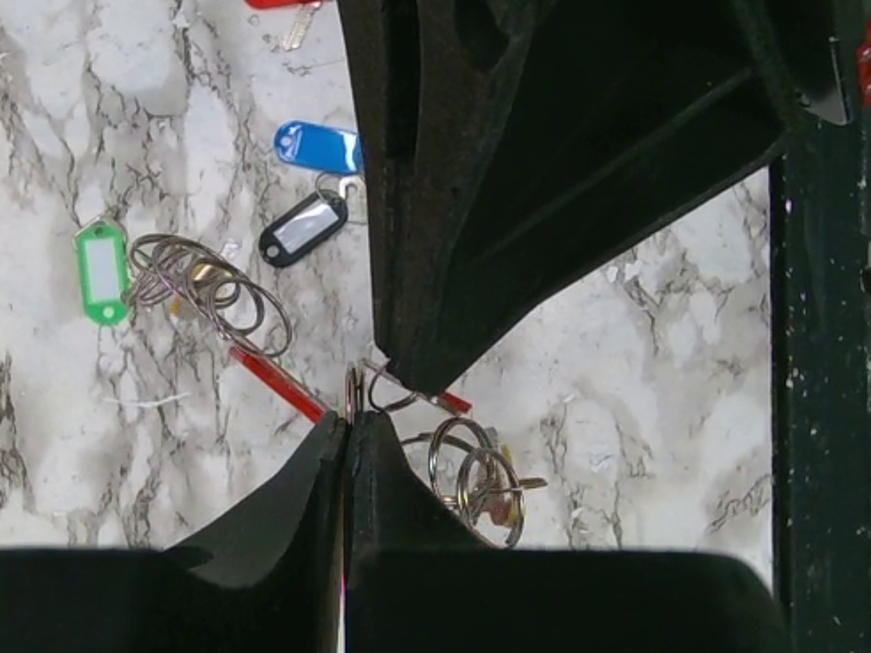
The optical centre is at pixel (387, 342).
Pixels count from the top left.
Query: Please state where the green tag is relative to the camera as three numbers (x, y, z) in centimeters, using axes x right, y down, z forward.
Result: (-13.9, -4.7, 33.4)
